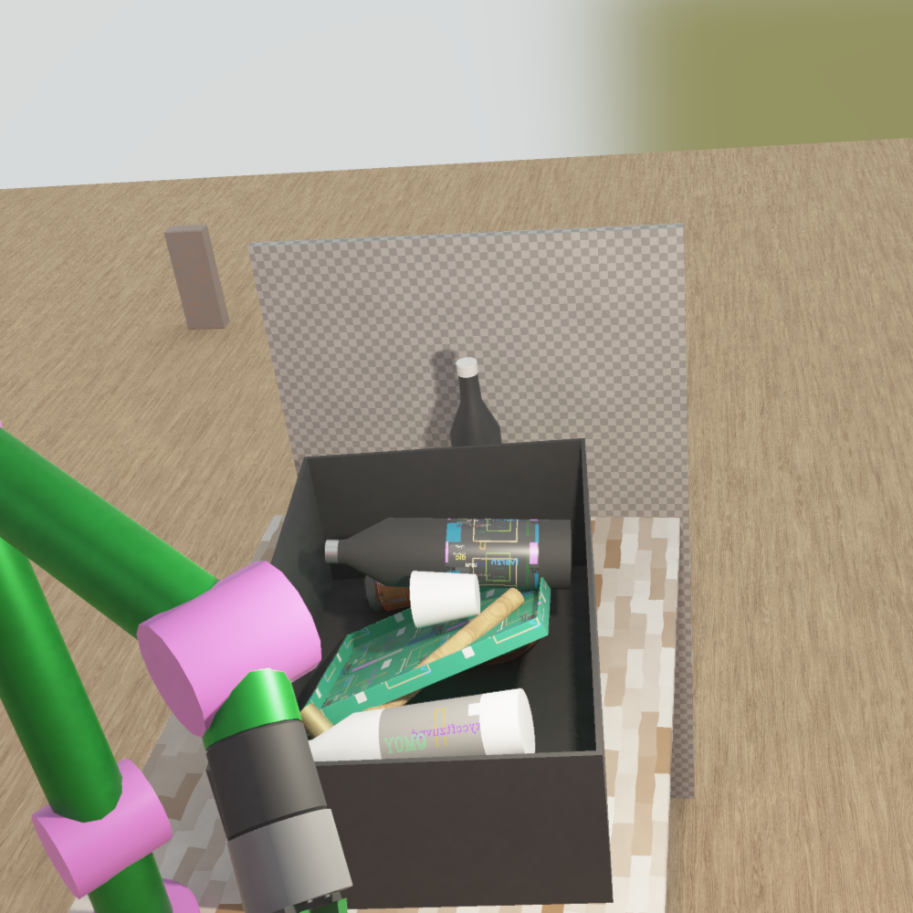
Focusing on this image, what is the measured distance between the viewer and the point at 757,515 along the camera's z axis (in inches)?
126.68

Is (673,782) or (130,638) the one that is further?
(130,638)

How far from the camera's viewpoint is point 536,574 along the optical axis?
1.514m

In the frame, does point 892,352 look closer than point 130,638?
No

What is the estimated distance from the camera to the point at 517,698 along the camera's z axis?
125.7 cm

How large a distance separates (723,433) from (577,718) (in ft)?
7.131

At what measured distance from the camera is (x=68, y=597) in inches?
128.40

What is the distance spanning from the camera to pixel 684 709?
2.310 metres

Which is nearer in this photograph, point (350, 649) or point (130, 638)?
point (350, 649)

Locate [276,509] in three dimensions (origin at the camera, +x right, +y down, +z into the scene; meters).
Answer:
(-0.518, 0.154, 3.510)

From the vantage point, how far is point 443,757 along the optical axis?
1213mm

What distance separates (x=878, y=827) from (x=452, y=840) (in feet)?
4.462

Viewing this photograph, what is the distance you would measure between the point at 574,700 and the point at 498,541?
237mm

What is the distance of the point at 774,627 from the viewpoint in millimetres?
2835

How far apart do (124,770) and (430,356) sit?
0.948 metres

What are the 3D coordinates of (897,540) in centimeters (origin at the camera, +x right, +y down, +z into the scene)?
(110.6, 20.9, 306.0)

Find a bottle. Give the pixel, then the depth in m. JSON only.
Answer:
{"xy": [461, 550], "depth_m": 1.514}

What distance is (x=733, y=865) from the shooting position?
2.286 m

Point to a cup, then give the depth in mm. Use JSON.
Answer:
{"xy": [443, 597], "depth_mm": 1455}
